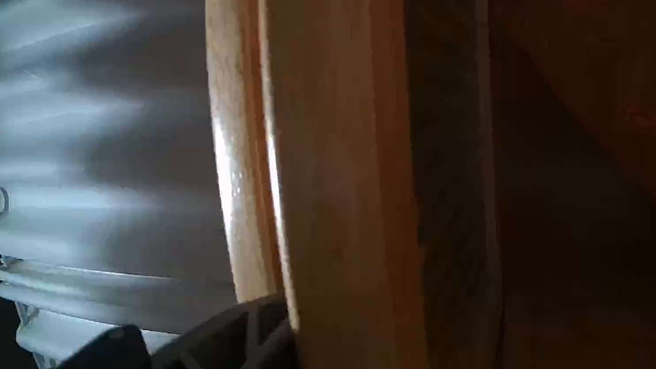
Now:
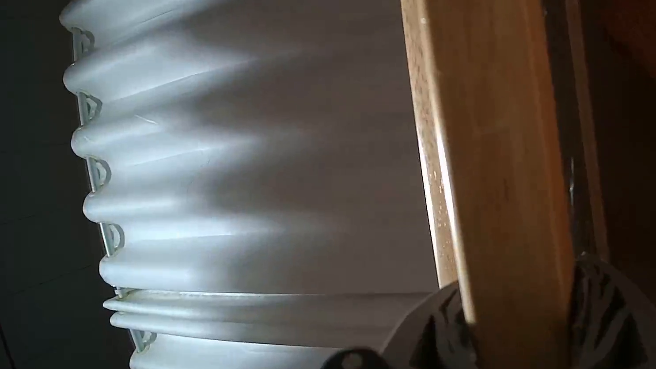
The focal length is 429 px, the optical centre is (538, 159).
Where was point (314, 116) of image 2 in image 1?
[201, 82]
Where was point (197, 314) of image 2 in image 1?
[76, 292]
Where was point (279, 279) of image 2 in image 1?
[153, 261]
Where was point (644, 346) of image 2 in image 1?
on the gripper
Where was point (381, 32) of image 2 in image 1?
out of view
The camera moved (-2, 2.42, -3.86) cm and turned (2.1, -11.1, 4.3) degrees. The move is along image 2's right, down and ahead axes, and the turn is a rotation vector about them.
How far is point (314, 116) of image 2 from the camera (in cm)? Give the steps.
Same point in image 1: (201, 82)
Lens distortion: too large to triangulate
Estimated depth: about 109.4 cm
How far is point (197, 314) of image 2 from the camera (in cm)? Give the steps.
Same point in image 1: (76, 292)
Lens distortion: too large to triangulate
Estimated depth: about 116.8 cm
